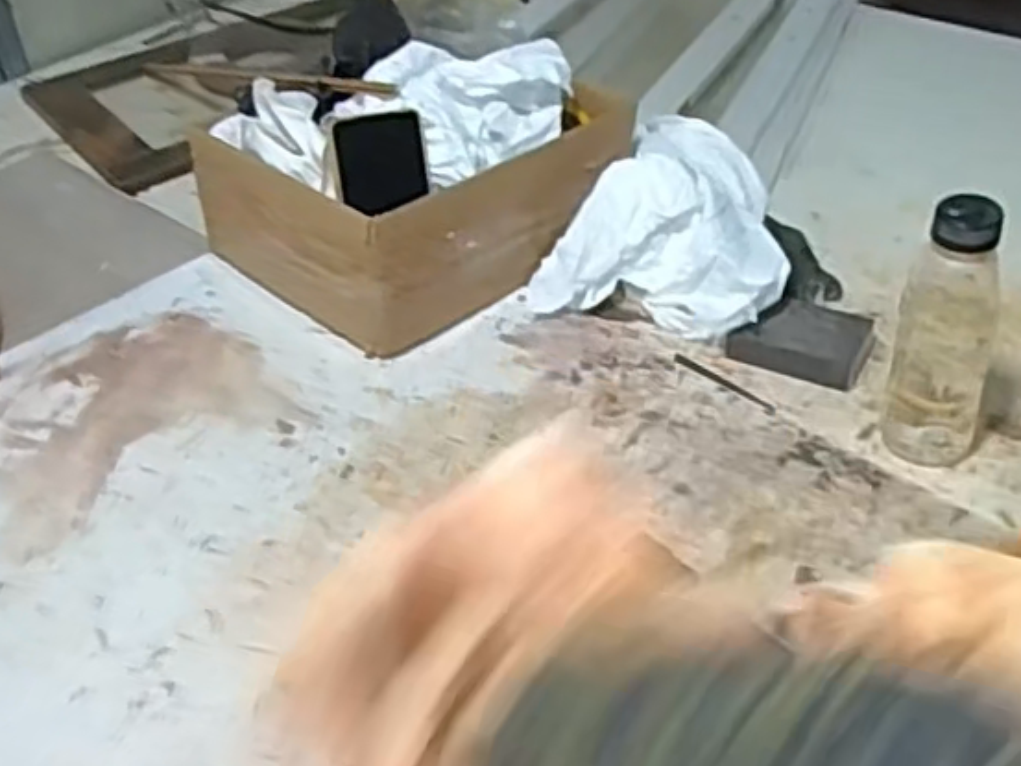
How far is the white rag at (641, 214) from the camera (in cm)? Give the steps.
Opposite edges: (532, 275), (790, 273)
Physical size ≈ 22.3 cm
Apparent size = √((790 - 532)² + (275 - 273)²) = 258 px
Focal length ≈ 1090 px
Depth = focal length · physical size / apparent size = 1090 · 22.3 / 258 = 94.2 cm
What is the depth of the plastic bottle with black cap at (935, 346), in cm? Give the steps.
Opposite edges: (966, 192), (923, 466)
Physical size ≈ 18.5 cm
Apparent size = √((966 - 923)² + (466 - 192)²) = 277 px
Depth = focal length · physical size / apparent size = 1090 · 18.5 / 277 = 72.8 cm
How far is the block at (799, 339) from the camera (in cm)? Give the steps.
Opposite edges: (728, 334), (860, 371)
Physical size ≈ 10.9 cm
Apparent size = √((860 - 728)² + (371 - 334)²) = 137 px
Depth = focal length · physical size / apparent size = 1090 · 10.9 / 137 = 86.7 cm
